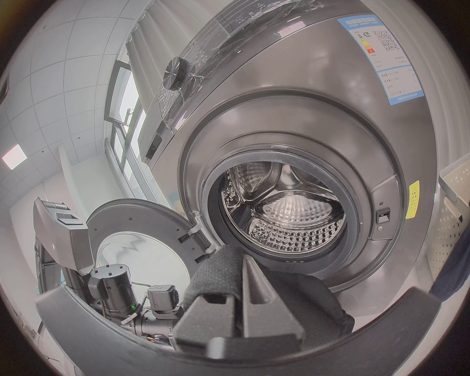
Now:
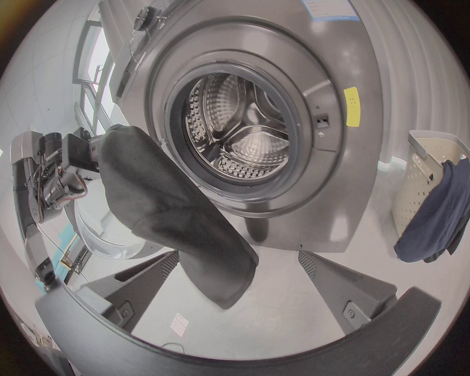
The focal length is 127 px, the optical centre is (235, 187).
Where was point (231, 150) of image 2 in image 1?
[263, 211]
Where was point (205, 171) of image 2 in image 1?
[240, 243]
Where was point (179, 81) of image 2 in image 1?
[222, 161]
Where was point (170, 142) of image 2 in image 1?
[205, 216]
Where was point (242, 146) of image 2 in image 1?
[275, 208]
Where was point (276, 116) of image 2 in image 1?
[312, 179]
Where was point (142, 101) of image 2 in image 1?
[176, 172]
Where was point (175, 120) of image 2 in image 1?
[213, 196]
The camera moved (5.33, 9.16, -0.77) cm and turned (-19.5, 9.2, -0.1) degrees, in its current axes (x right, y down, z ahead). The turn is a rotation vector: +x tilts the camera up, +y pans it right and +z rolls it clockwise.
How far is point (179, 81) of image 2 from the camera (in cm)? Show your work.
Match in image 1: (222, 161)
Lens distortion: too large to triangulate
Estimated depth ≈ 18.2 cm
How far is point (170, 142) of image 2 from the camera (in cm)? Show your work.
Match in image 1: (205, 216)
Lens distortion: too large to triangulate
Estimated depth ≈ 30.7 cm
